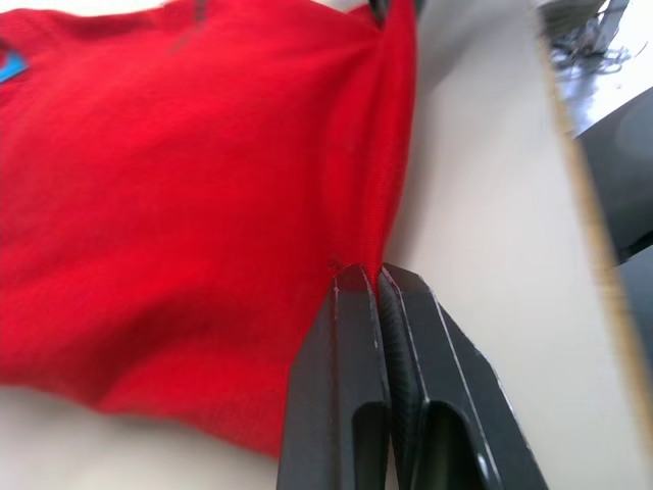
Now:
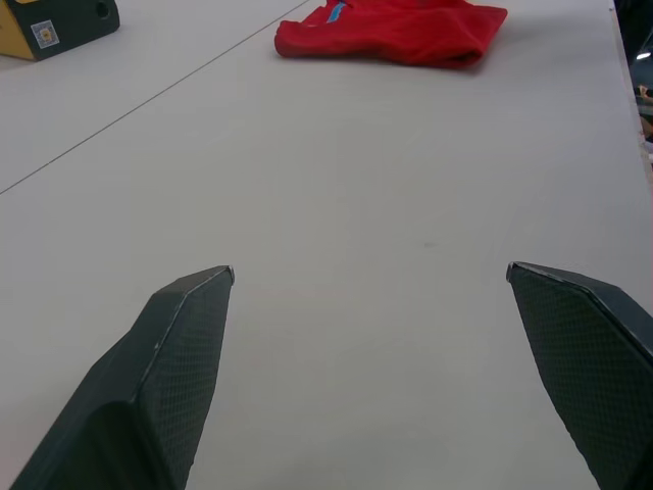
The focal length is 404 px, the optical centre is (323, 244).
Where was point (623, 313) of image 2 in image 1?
on the gripper
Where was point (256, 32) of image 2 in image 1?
out of view
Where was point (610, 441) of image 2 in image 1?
on the gripper
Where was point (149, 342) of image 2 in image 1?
on the gripper
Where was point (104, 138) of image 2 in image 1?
out of view
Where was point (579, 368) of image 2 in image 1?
on the gripper
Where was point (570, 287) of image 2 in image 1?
on the gripper
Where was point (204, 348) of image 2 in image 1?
on the gripper
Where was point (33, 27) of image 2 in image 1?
out of view
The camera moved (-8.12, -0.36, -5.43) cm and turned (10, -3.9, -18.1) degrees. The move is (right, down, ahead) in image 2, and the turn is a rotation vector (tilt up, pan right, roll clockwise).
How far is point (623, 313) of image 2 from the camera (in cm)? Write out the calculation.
In image 1: it moves with the camera, so can't triangulate
Depth by eye ≈ 6.6 cm
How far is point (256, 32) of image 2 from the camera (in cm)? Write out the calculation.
In image 1: out of view, so can't triangulate
Depth by eye ≈ 50.6 cm
